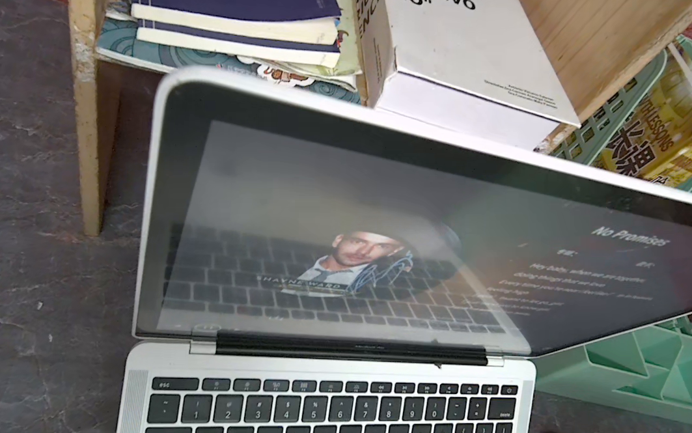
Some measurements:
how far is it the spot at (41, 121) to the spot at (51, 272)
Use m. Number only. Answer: 0.17
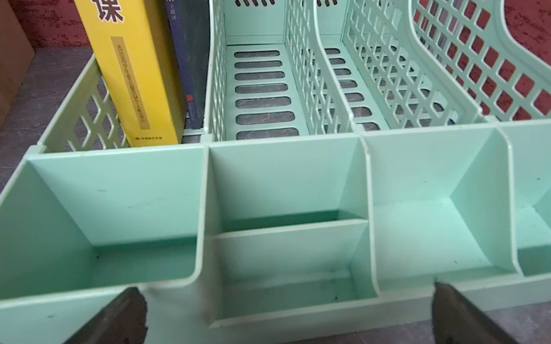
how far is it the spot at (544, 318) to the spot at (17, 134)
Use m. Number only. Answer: 0.43
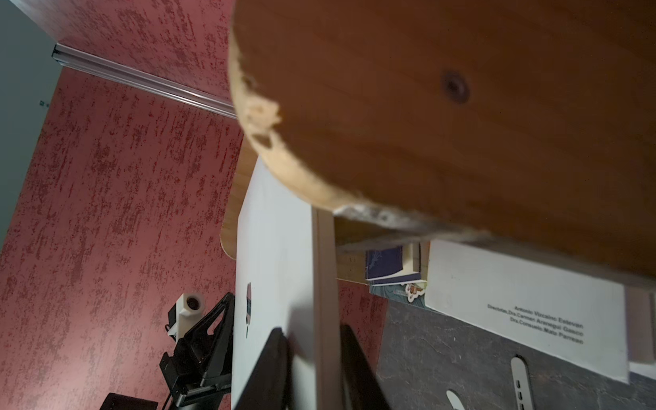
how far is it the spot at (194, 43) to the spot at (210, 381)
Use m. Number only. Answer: 0.53
